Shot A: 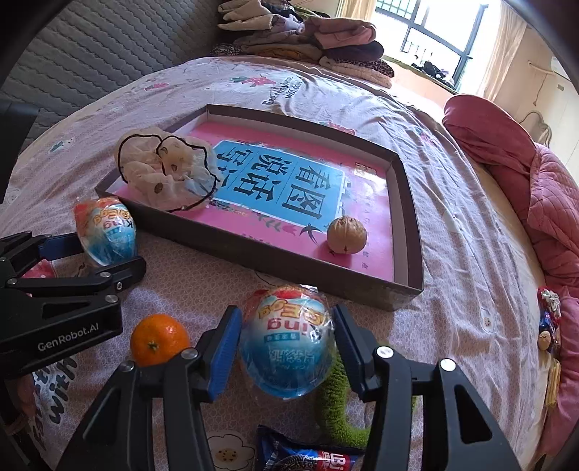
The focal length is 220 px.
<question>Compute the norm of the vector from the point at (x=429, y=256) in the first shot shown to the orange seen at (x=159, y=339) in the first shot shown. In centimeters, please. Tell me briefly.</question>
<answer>My estimate is 25.0 cm.</answer>
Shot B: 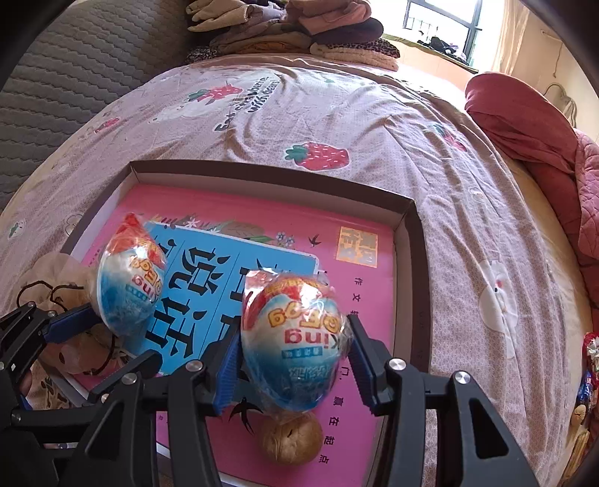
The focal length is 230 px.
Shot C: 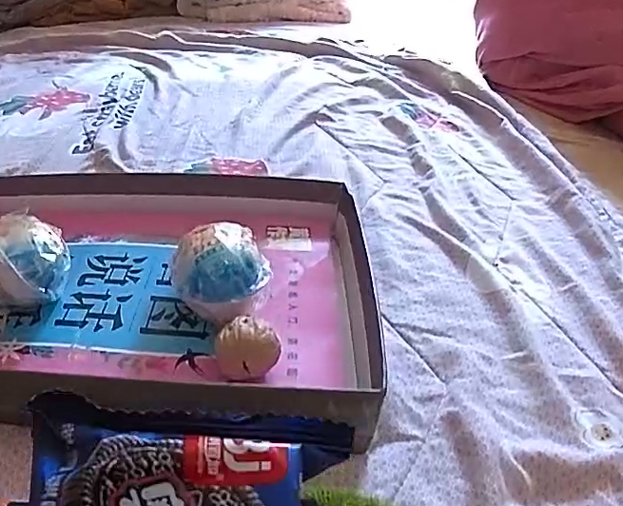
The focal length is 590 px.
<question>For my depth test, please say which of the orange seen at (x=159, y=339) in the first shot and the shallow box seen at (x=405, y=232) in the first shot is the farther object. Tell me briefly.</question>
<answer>The shallow box sits farther back.</answer>
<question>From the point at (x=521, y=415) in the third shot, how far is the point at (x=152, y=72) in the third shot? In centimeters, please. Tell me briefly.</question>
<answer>Approximately 63.4 cm.</answer>
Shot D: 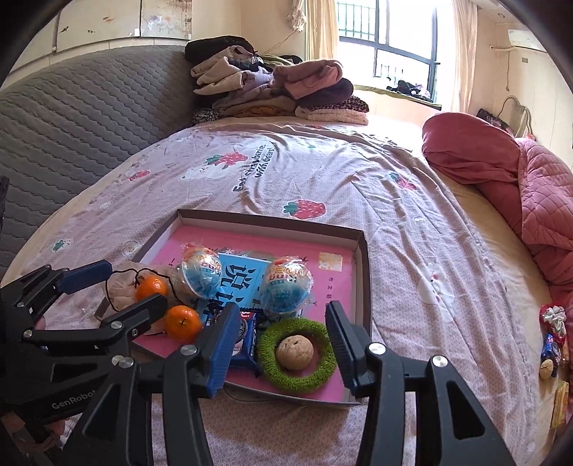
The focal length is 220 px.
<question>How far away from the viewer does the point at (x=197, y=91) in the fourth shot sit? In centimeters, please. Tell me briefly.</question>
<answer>It's about 92.7 cm away.</answer>
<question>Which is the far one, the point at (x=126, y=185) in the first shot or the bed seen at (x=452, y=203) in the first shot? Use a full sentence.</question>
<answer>The bed seen at (x=452, y=203) in the first shot is more distant.</answer>
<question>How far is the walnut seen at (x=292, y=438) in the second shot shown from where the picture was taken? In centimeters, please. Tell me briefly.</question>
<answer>I'd estimate 8.4 cm.</answer>
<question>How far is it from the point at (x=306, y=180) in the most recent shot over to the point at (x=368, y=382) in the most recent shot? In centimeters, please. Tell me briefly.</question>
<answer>43.7 cm or so.</answer>
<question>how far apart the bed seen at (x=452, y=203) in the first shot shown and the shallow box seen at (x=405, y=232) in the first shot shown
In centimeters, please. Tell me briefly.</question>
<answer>Close to 18.3 cm.</answer>
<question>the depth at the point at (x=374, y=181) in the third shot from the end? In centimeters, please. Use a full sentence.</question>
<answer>The camera is 22.8 cm from the point at (x=374, y=181) in the third shot from the end.</answer>
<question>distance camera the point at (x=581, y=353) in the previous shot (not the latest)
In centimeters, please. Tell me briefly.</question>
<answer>Approximately 33.4 cm.</answer>
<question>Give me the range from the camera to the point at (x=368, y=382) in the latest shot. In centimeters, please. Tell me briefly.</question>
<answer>I'd estimate 6.5 cm.</answer>
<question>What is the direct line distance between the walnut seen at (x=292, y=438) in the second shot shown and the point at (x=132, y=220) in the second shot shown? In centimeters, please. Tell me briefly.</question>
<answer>Roughly 16.1 cm.</answer>
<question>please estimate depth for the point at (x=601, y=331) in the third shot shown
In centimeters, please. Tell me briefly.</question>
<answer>Depth: 35.1 cm.</answer>
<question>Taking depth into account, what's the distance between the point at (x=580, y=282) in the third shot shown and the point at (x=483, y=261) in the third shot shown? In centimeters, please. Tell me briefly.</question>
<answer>The distance is about 7.9 cm.</answer>
